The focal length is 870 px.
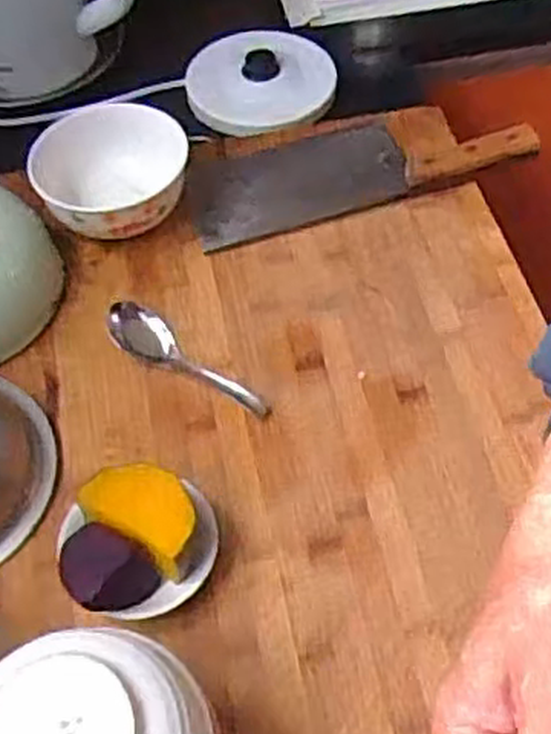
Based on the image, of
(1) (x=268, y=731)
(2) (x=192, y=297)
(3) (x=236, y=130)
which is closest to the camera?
(1) (x=268, y=731)

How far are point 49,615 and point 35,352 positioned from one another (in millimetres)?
205

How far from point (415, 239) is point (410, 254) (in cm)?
1.7

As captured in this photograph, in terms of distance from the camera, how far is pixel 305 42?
874 millimetres

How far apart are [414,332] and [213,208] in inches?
7.84

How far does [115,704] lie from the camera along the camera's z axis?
382 millimetres

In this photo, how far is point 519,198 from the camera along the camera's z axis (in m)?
1.089

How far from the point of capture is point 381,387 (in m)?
0.628

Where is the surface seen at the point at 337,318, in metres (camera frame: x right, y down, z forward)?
(0.047, -0.037, 0.663)

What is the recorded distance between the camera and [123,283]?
26.99 inches

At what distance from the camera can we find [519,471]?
58.3 cm

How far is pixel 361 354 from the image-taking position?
0.644 m

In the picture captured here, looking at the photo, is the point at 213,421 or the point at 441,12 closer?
the point at 213,421

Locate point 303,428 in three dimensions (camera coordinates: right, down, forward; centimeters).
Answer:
(2.0, 4.3, 60.9)

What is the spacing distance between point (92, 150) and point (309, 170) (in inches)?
7.33

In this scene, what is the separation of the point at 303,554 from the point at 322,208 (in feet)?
1.008

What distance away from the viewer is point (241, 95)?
82.5cm

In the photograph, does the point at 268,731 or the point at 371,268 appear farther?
the point at 371,268

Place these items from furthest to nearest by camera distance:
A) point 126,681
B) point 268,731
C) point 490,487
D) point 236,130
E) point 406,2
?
point 406,2, point 236,130, point 490,487, point 268,731, point 126,681

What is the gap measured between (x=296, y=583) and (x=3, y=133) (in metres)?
0.559

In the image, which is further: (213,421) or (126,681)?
(213,421)

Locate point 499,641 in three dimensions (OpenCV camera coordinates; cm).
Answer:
(8.6, 10.5, 33.8)

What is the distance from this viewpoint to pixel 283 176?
0.749 m
